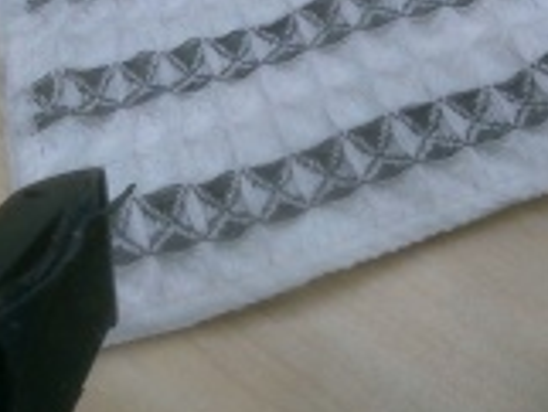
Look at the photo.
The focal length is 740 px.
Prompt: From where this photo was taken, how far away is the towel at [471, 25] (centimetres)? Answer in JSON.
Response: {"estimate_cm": 15.9}

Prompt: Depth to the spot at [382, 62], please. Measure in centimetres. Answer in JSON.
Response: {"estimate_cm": 15.7}

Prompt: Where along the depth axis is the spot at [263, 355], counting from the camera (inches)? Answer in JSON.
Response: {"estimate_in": 5.3}

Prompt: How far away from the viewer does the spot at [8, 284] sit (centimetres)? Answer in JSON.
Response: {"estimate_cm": 7.2}

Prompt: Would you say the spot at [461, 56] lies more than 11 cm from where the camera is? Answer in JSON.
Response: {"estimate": true}

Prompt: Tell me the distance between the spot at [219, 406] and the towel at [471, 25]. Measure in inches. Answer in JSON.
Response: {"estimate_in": 3.7}

